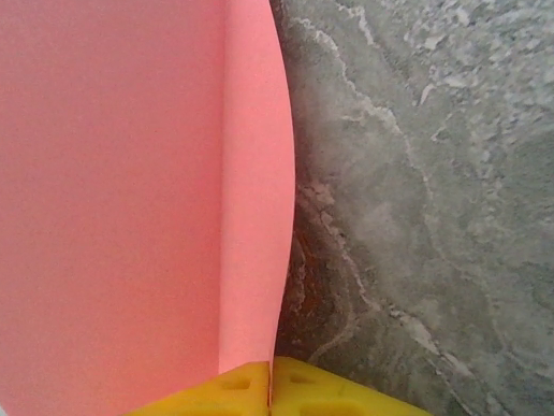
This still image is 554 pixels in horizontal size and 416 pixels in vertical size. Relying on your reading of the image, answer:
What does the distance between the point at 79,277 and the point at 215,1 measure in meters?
0.07

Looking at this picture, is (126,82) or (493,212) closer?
(493,212)

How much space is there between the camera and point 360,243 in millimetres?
85

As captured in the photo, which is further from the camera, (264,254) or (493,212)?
(264,254)

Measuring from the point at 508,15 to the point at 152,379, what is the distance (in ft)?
0.36

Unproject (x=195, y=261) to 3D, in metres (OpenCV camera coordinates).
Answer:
(-0.021, 0.014, 0.106)

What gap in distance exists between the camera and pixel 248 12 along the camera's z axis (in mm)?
95

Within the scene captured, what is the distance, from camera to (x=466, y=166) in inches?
2.82

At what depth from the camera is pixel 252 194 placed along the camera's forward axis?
9.8 cm

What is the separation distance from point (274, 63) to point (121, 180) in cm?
4.5

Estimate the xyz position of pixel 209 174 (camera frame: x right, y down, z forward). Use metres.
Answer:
(-0.017, -0.008, 0.104)

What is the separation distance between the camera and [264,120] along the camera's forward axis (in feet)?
0.31

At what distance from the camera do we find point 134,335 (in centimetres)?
10.6

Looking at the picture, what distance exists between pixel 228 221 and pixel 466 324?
5.7 centimetres

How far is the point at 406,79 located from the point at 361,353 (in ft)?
0.18

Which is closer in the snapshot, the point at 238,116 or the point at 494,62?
the point at 494,62

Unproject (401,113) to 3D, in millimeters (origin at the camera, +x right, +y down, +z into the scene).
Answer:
(23, -17, 78)

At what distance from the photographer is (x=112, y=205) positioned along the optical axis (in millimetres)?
101

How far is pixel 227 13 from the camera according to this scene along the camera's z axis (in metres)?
0.10

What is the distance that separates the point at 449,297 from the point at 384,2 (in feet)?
0.18

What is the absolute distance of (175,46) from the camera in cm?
9.9
